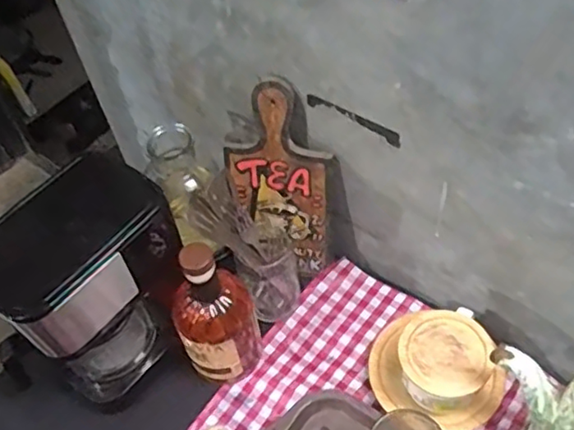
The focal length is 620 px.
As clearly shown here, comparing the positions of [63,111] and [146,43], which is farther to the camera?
[63,111]

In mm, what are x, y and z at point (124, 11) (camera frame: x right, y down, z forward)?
(-230, -288, 879)

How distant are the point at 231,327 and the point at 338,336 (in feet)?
0.562

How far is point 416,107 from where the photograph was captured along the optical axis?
62.4 centimetres

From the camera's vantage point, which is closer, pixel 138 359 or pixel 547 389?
pixel 547 389

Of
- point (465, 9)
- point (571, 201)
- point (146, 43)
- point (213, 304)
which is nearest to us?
point (465, 9)

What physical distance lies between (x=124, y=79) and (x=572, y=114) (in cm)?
74.3

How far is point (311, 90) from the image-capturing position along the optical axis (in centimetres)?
71.4

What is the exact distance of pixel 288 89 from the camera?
0.729 metres

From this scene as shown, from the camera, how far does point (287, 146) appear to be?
773mm

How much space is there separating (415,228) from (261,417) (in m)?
0.299

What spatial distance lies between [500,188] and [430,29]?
17.9cm

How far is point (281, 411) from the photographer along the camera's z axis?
2.488ft

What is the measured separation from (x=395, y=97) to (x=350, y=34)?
3.09 inches

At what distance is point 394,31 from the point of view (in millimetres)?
573

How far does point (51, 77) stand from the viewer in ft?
8.410

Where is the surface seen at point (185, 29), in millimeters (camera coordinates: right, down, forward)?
(-135, -247, 822)

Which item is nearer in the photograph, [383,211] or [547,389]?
[547,389]

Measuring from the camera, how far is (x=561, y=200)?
1.891 feet

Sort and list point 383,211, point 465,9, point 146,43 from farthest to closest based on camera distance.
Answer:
1. point 146,43
2. point 383,211
3. point 465,9

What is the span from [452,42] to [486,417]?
1.387ft

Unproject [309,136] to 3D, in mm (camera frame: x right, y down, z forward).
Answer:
(28, -96, 759)

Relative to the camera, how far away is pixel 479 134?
59.2 cm
